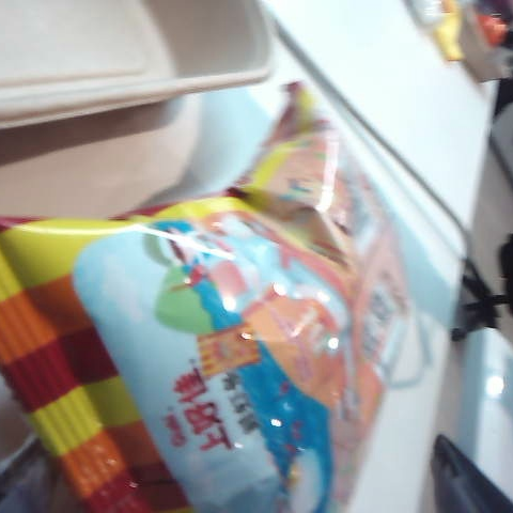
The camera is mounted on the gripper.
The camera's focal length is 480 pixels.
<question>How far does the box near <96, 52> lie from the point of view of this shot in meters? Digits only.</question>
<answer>0.20</answer>
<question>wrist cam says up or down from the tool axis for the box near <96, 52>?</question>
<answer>up</answer>
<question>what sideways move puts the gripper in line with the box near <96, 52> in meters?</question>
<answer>left 0.07</answer>
